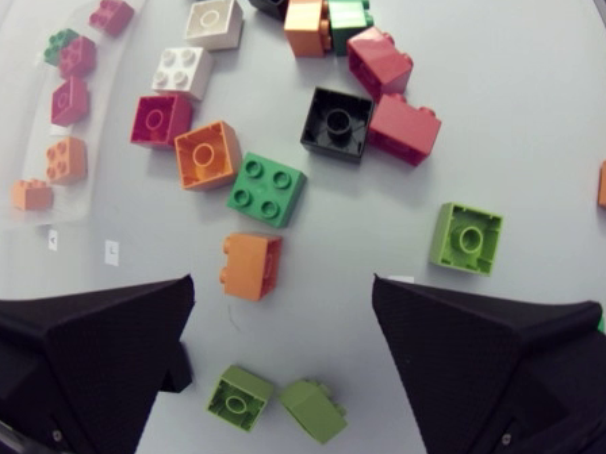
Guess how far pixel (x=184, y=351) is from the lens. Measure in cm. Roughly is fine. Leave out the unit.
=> 19
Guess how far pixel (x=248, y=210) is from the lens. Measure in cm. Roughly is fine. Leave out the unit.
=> 16
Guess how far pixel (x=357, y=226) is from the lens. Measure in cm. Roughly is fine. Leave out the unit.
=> 17
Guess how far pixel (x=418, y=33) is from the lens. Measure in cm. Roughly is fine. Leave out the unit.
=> 16
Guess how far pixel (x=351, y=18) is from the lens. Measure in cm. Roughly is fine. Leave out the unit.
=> 13
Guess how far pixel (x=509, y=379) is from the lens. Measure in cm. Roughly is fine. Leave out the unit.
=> 4
